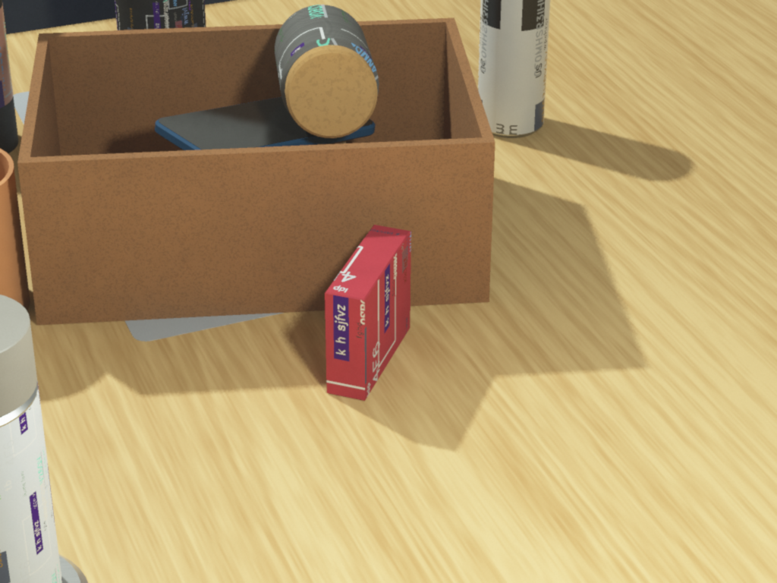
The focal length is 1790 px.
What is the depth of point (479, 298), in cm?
120.2
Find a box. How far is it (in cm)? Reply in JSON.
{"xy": [368, 312], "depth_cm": 108.0}
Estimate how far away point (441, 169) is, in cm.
114.8
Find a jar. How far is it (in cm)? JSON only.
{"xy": [325, 71], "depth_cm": 117.0}
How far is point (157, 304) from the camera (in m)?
1.179
